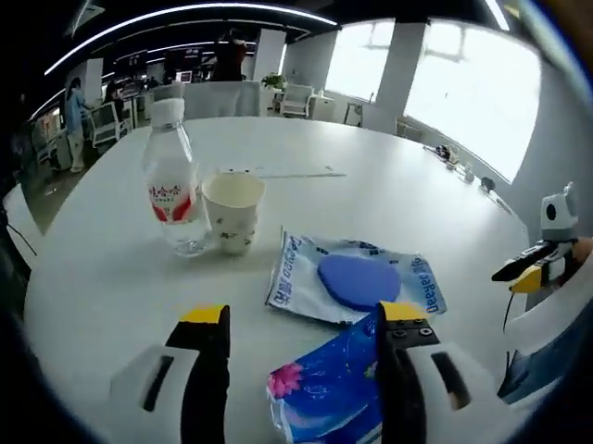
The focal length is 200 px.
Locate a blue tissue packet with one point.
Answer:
(329,388)

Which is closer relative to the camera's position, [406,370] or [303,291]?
[406,370]

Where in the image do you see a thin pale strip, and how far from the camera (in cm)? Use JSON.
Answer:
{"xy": [278, 173], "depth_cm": 40.2}

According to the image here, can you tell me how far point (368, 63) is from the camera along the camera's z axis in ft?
8.08

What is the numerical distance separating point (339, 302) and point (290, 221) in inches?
5.70

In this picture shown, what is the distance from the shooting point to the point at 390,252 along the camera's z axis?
0.26 m

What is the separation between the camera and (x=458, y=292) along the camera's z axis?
0.753 ft

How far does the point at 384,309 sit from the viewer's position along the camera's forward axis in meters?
0.09

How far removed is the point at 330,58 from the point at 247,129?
4261mm

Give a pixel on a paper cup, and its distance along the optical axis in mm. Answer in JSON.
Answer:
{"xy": [233, 211], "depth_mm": 177}

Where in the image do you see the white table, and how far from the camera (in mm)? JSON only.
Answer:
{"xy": [389, 185], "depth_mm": 471}

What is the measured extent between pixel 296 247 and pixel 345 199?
0.18m

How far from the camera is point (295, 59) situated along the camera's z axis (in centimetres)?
435.7

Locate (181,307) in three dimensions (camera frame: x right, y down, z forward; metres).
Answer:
(-0.125, 0.090, 0.158)

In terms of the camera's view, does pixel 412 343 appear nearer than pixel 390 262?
Yes

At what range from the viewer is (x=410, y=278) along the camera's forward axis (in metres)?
0.22

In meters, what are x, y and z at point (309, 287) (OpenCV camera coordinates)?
(0.007, 0.072, 0.201)

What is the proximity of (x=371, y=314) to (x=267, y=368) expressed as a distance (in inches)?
4.31

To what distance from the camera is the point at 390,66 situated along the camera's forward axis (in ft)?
6.67

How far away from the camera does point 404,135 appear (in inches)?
75.14

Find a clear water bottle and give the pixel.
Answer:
(171, 180)

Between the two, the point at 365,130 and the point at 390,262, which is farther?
the point at 365,130

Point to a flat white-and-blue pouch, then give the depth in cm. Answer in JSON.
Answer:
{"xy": [301, 281], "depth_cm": 20.4}
